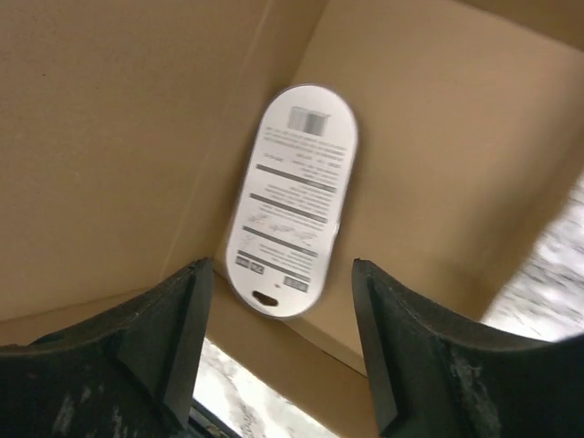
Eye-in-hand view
Operator: What's the distance to the box at [132, 100] from the camera position, in cm?
Robot: around 15.3 centimeters
Operator: Fingertips: closer than 5 centimeters to the white printed blister card at [286, 221]? Write 1 for yes and 0 for no.
Robot: 0
Operator: Is the box at [132, 100] left or right of the gripper, and by how much, in cm?
Robot: 6.4 centimeters to the left
